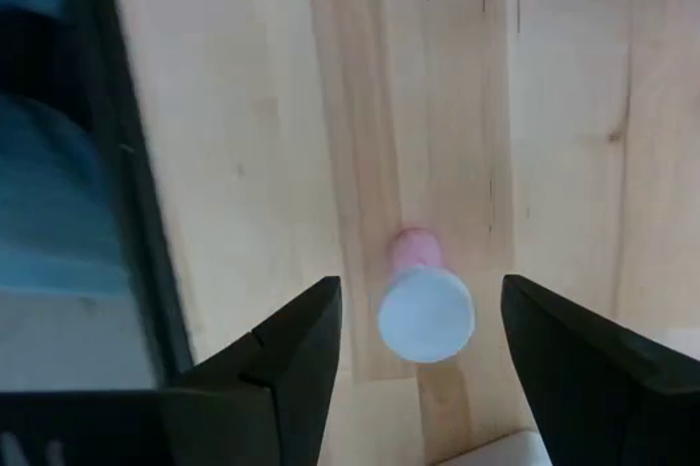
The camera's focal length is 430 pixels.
Q: If the gripper traveled in a straight line from the camera to each object, which trip would be shorter, the dark rail at pixel [131, 189] or the small bottle at pixel [423, 308]?
A: the small bottle
Q: Assuming x increases rightward, does the dark rail at pixel [131, 189] have a smaller x-coordinate than the image's centre pixel?
A: yes
Q: If the small bottle at pixel [423, 308] should be pushed away from the dark rail at pixel [131, 189], do the fingers go on its right or left side in the camera image?
A: left
